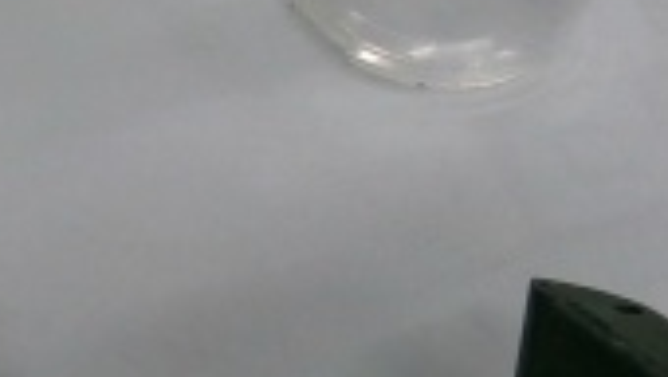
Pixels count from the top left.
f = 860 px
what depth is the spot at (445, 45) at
15.1 centimeters, roughly.
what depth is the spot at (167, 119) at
13.1 centimeters, roughly.
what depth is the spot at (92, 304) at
11.1 centimeters, roughly.
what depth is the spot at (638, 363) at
7.6 centimeters, roughly.
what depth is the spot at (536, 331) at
9.0 centimeters, roughly.
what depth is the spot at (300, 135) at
13.4 centimeters, roughly.
